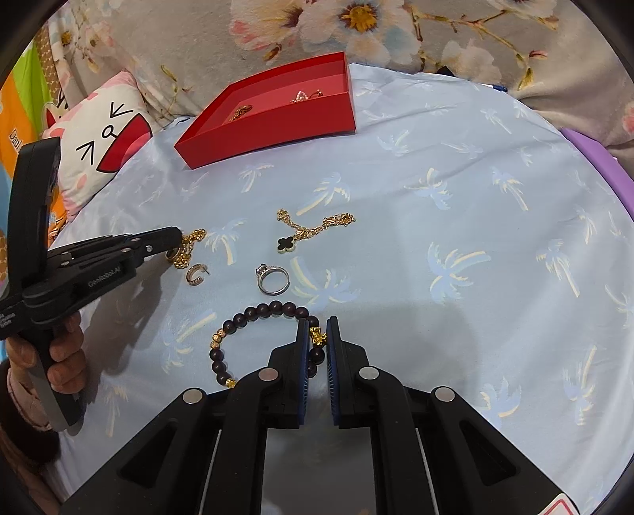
How far does the point at (514, 353) lie from the point of view of this shot? Give it in mm. Number only.
95
How far does the point at (147, 297) lie from the point of view of this shot? Give it in mm. Number only.
171
How far does the point at (271, 58) lie from the point of view of this shot? Give it in mm. Number only.
374
How far does the point at (472, 381) lie from the point of view of this shot? Give it in mm. Number only.
95
How far does the point at (172, 115) lie from the point of view of this shot? Give it in mm. Number only.
526
